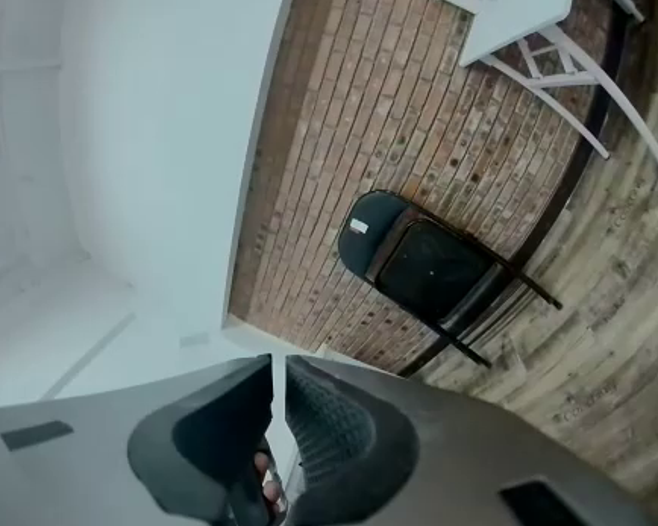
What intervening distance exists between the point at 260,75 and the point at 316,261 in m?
0.887

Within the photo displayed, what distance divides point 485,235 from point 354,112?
2.565 ft

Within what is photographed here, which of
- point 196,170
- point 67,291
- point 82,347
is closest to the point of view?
point 196,170

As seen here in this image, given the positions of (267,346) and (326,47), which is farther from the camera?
(267,346)

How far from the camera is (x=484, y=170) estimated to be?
83.8 cm

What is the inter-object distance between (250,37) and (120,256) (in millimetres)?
1742

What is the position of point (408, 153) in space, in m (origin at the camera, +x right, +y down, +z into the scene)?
(0.331, -0.425, 0.860)

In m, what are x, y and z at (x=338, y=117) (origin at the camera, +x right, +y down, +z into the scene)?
(0.059, -0.575, 0.820)

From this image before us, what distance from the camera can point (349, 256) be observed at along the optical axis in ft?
3.598

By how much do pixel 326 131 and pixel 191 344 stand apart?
5.104 feet

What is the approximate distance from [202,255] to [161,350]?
2.598ft

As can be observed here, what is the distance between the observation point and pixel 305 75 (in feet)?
2.425

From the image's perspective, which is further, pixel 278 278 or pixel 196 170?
pixel 278 278

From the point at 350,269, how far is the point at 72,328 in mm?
1952

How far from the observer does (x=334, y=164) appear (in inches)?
36.55

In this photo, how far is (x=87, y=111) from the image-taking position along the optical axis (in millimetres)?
717

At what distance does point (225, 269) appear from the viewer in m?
1.156

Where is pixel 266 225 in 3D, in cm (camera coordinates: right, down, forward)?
(-32.1, -19.5, 113.8)

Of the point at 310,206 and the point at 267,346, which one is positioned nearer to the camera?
the point at 310,206

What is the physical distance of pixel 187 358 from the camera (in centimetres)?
129.7

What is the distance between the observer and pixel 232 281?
55.04 inches

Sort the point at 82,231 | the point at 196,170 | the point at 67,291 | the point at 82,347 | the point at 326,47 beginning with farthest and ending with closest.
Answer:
the point at 82,231 → the point at 67,291 → the point at 82,347 → the point at 196,170 → the point at 326,47

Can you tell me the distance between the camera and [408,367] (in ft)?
5.049
